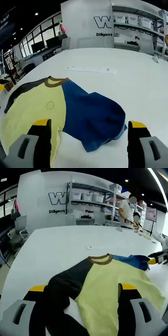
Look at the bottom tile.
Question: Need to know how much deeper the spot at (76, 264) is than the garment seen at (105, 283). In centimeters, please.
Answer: 8.2 cm

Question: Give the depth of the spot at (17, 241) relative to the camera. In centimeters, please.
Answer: 106.6 cm

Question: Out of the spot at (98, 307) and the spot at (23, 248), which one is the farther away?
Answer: the spot at (23, 248)

